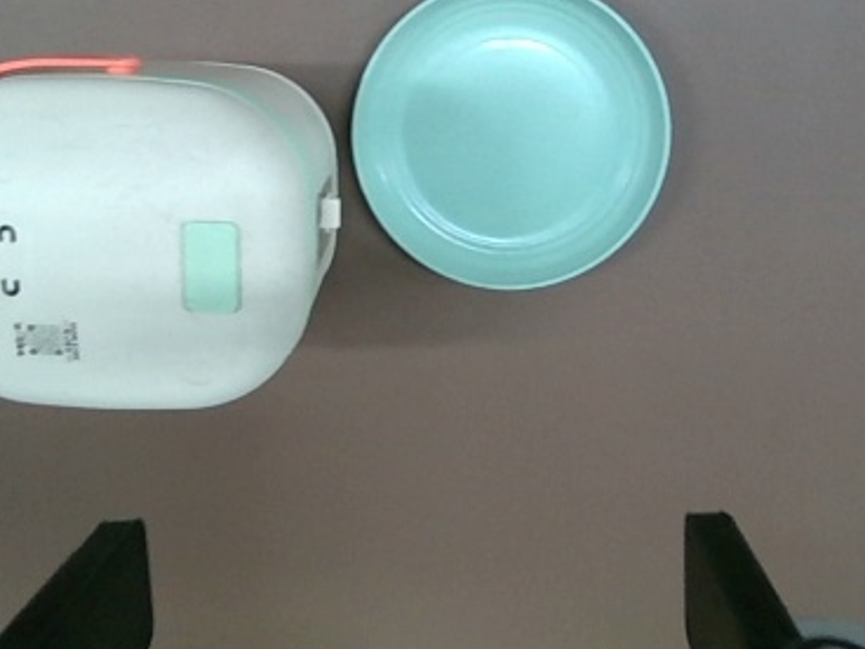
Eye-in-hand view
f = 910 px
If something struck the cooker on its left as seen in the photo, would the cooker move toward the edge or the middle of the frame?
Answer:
the middle
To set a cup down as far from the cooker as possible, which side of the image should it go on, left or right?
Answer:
right
